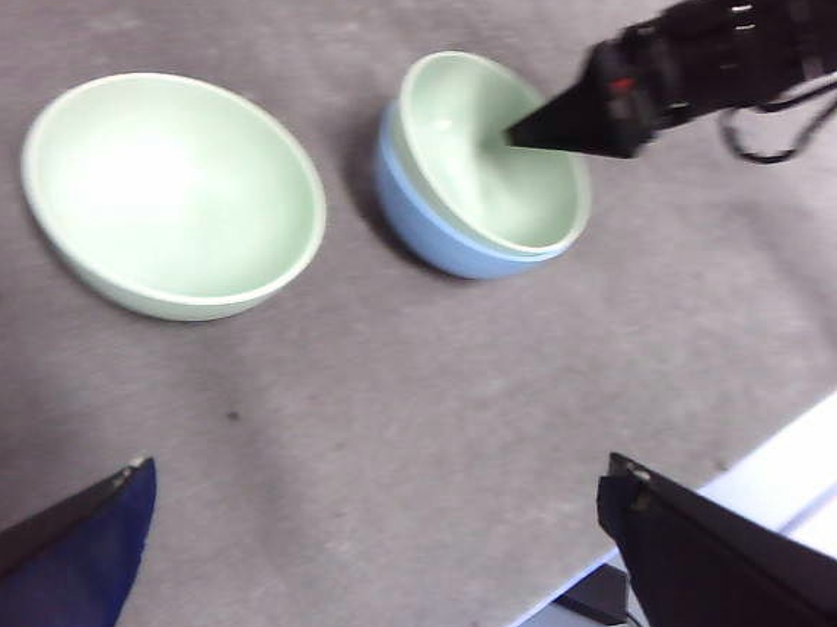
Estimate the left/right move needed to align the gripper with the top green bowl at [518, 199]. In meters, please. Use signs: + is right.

+0.094

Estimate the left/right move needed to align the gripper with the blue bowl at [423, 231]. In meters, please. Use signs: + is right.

+0.024

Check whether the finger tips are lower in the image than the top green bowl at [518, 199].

yes

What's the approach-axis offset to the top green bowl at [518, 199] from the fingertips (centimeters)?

34.6

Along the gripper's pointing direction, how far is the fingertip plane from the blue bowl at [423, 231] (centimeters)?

26.1

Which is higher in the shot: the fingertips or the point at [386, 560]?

the fingertips

